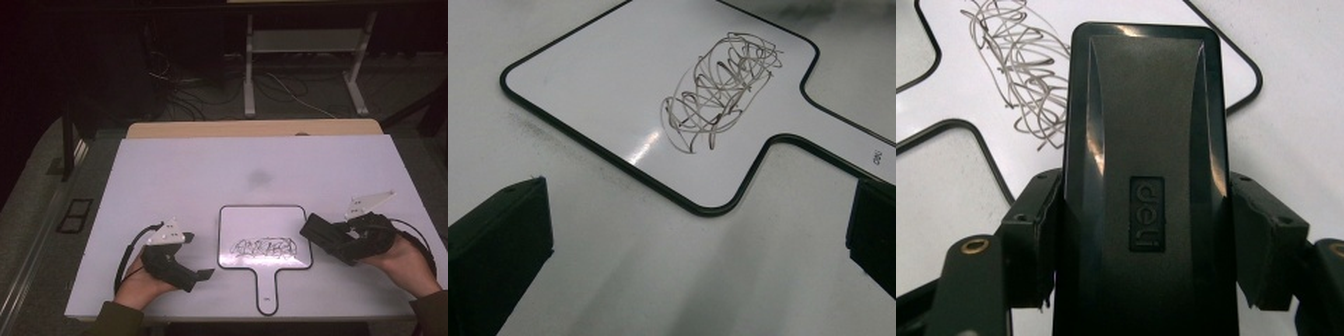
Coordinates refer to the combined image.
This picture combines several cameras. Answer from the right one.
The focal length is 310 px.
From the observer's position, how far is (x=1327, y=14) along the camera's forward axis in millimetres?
203

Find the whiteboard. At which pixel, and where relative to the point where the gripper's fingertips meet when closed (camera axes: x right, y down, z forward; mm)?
(952, 105), offset (-104, -44, 64)

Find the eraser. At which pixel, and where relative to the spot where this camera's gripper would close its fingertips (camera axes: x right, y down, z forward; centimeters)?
(1141, 182), offset (0.1, -0.3, -3.7)

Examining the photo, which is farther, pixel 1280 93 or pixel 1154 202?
pixel 1280 93

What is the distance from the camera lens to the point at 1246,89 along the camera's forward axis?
6.96 inches

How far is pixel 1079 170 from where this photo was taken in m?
0.077

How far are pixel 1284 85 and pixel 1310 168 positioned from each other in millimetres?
53

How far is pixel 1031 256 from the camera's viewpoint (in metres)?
0.060

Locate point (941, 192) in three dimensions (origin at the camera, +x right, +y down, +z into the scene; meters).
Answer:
(-0.097, 0.013, 0.160)

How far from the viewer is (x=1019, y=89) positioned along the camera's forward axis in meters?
0.180

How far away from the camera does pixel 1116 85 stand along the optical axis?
0.081m

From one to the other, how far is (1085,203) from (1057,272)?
0.018m

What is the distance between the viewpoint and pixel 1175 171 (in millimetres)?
77

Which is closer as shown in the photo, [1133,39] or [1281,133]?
[1133,39]

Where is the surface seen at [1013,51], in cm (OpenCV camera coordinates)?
(-6.9, -7.5, 19.2)

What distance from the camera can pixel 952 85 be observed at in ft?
0.600

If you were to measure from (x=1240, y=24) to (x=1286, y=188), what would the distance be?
11.3 centimetres

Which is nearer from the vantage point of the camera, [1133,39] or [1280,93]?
[1133,39]
